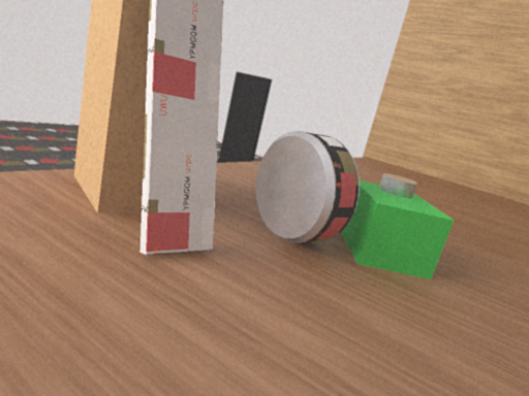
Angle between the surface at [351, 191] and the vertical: 16°
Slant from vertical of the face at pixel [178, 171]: 17°
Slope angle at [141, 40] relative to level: 90°
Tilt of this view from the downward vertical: 75°
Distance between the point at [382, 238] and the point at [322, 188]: 0.06 m
